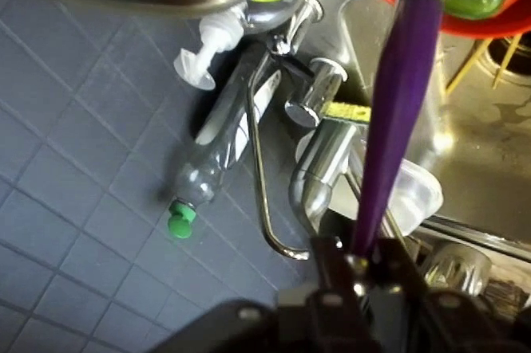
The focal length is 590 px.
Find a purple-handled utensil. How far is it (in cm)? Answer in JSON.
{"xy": [401, 76], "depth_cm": 14.0}
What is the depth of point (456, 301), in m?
0.130
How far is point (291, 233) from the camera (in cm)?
99.8
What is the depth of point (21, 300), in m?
0.555
